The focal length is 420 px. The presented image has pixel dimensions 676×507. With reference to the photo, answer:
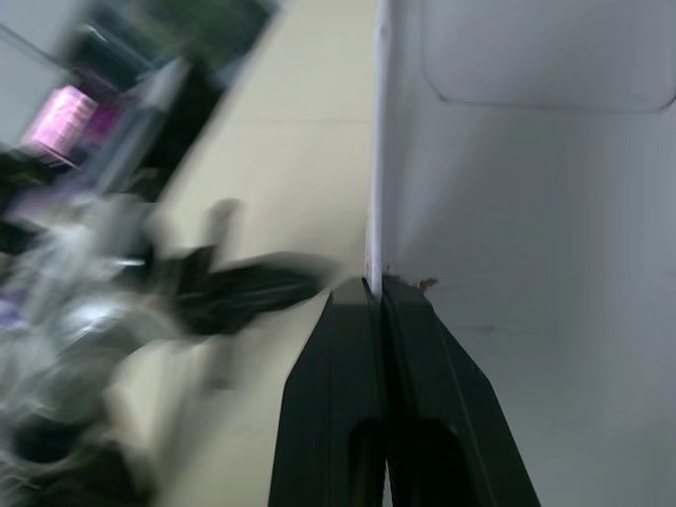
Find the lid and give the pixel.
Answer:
[527,210]

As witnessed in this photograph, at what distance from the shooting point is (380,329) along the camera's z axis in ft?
0.245

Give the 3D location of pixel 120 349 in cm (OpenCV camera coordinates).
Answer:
(-13.6, 6.2, 26.6)

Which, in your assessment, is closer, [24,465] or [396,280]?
[396,280]

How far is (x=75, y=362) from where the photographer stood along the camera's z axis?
0.885ft

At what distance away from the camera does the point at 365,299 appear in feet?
0.264

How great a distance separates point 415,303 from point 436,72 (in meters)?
0.088

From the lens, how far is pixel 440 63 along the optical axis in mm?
131

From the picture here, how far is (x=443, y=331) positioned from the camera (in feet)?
0.233

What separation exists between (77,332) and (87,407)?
0.065 meters

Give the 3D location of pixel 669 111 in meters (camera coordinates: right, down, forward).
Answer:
(0.113, -0.048, 0.138)

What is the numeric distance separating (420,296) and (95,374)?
0.274 meters

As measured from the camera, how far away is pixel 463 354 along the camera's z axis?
67 mm

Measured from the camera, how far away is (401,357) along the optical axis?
6.7cm

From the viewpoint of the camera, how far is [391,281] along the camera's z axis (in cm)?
8.4

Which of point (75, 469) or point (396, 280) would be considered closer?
point (396, 280)
